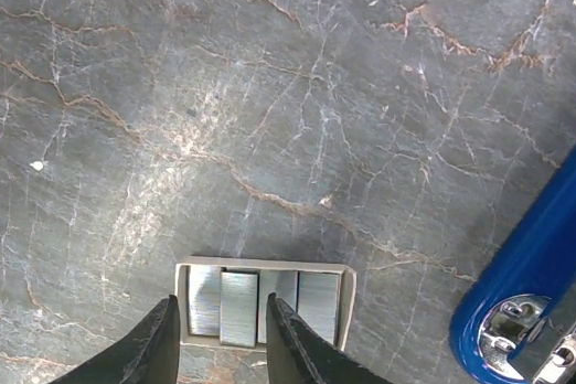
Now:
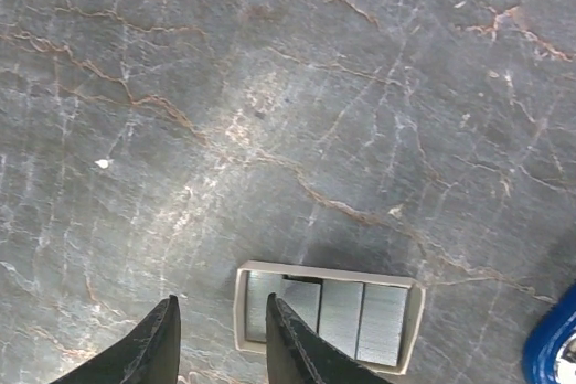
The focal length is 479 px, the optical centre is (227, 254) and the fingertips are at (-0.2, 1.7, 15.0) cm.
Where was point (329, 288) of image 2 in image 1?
[266, 278]
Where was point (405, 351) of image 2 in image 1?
[341, 335]
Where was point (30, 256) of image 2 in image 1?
out of view
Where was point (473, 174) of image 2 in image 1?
[395, 163]
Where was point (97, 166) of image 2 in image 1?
[32, 168]
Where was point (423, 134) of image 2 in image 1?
[347, 126]
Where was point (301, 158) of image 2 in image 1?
[234, 153]
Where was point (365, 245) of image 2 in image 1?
[299, 235]
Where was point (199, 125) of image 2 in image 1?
[132, 124]
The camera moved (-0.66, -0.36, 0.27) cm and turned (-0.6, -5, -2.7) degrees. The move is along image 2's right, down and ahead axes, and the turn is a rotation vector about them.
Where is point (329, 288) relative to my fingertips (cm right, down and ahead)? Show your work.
Match in image 1: (266, 278)
Lens distortion: small
Without the rotation = (266, 278) rotated by (0.6, 5, 2.7) degrees = (307, 276)
Disparity in x = 307 - 329 = -22 px
Pixels from centre = 307 - 227 = 80 px
Depth = (focal length × move right - pixels from centre × move ahead) / disparity = (479 × (-0.66) - 80 × 0.27) / (-22) = (-316.14 - 21.6) / (-22) = -337.74 / (-22) = 15.4 cm
Right of the camera = (x - centre x) × depth / focal length = (329 - 227) × 15.4 / 479 = 3.3 cm
Down from the camera = (y - centre y) × depth / focal length = (288 - 254) × 15.4 / 479 = 1.1 cm
Offset = (right, down, depth) - fingertips = (3.3, 1.1, 15.4) - (-0.2, 1.7, 15.0) = (3.5, -0.6, 0.4) cm
Would the fingertips close on that exact spot? maybe
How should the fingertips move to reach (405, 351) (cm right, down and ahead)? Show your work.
Match in image 1: (341, 335)
Lens distortion: small
Without the rotation = (341, 335) rotated by (0.6, 5, 2.7) degrees = (382, 338)
Disparity in x = 382 - 405 = -23 px
Pixels from centre = 382 - 227 = 155 px
Depth = (focal length × move right - pixels from centre × move ahead) / disparity = (479 × (-0.66) - 155 × 0.27) / (-23) = (-316.14 - 41.85) / (-23) = -357.99 / (-23) = 15.6 cm
Right of the camera = (x - centre x) × depth / focal length = (405 - 227) × 15.6 / 479 = 5.8 cm
Down from the camera = (y - centre y) × depth / focal length = (351 - 254) × 15.6 / 479 = 3.2 cm
Offset = (right, down, depth) - fingertips = (5.8, 3.2, 15.6) - (-0.2, 1.7, 15.0) = (6.0, 1.5, 0.6) cm
Would the fingertips close on that exact spot? no
